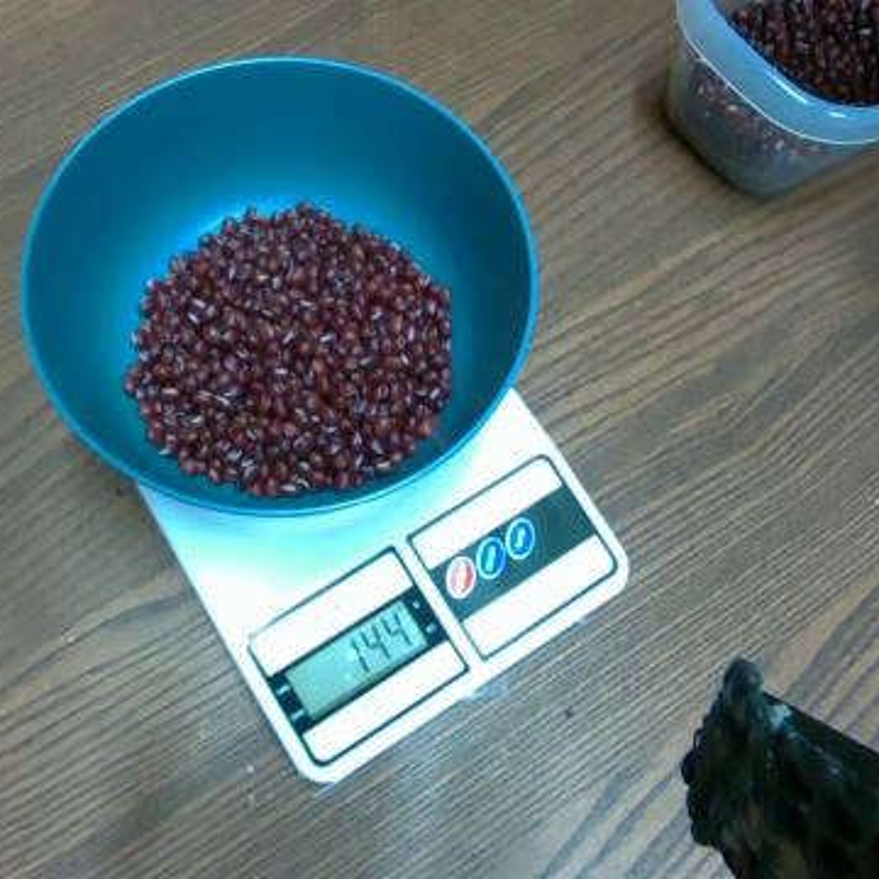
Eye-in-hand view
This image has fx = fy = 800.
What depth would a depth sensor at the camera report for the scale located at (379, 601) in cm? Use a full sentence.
The depth of the scale is 30.8 cm.
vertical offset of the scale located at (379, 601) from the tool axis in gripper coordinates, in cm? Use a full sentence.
The up/down offset of the scale located at (379, 601) from the tool axis, in the gripper frame, is 11.9 cm down.
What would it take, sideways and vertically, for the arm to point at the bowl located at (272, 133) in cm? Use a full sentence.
Getting the TCP in line with the bowl located at (272, 133) takes 2.5 cm left and 4.4 cm up.
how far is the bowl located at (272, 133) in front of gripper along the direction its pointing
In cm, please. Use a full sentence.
The remaining forward travel before the fingers are even with the bowl located at (272, 133) is 25.9 cm.
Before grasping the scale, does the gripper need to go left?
No.
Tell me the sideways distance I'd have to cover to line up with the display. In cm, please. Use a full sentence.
The left-right offset of the display with respect to the end effector is 0.9 cm right.
